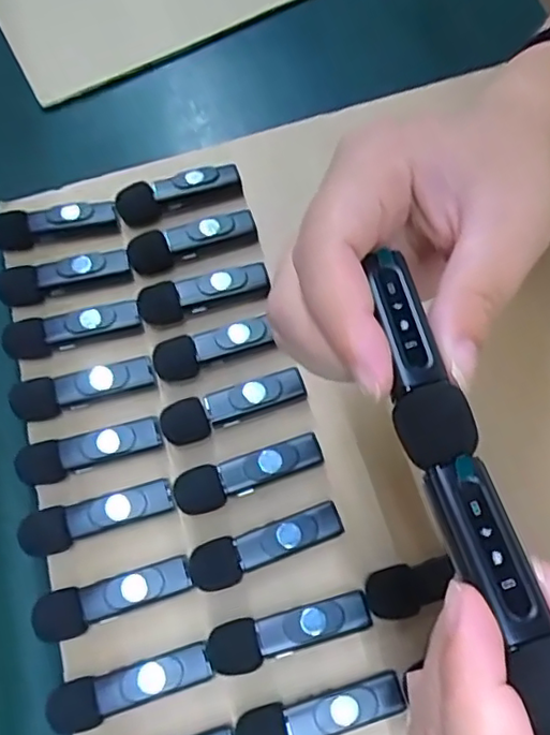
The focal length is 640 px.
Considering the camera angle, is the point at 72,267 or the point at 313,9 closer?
the point at 72,267

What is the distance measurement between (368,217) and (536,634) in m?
0.113

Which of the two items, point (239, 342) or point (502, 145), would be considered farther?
point (239, 342)

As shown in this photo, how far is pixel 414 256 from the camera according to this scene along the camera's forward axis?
225mm

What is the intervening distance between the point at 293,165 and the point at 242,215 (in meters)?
0.066

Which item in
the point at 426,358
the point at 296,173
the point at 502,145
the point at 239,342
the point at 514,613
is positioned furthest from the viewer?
the point at 296,173

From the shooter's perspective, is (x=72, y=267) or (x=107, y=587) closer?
(x=107, y=587)

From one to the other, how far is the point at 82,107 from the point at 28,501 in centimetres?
23.4

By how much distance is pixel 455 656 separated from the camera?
0.131 meters

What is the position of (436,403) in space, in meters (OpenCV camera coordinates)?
(0.042, 0.010, 0.161)

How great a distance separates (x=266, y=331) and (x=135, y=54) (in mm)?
672

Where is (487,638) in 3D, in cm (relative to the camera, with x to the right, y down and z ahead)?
(4.6, 5.8, 13.2)

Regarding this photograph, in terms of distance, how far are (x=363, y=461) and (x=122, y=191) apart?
0.615ft

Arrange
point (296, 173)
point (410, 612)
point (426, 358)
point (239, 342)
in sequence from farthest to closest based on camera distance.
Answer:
point (296, 173) → point (239, 342) → point (410, 612) → point (426, 358)

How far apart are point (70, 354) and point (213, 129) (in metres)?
0.156

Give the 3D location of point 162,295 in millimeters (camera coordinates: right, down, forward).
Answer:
(-54, -34, 314)

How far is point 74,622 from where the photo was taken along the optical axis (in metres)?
0.255

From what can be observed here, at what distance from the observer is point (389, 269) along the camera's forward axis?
182 millimetres

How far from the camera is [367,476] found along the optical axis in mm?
269

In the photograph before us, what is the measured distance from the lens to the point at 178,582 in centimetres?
25.8

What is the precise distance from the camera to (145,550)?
0.903 feet

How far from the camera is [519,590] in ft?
0.462

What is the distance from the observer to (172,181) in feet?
1.096
